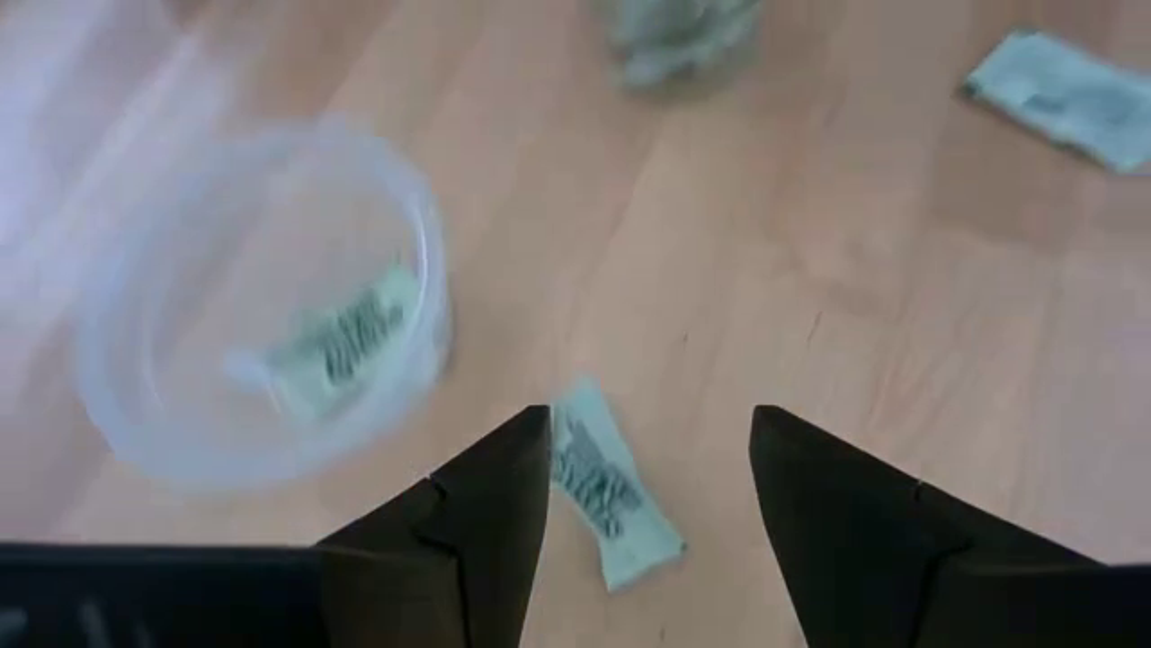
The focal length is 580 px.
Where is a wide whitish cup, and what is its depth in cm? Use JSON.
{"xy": [254, 308], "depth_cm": 21.4}
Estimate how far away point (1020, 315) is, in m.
0.185
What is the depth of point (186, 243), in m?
0.184
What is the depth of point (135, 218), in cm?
23.8
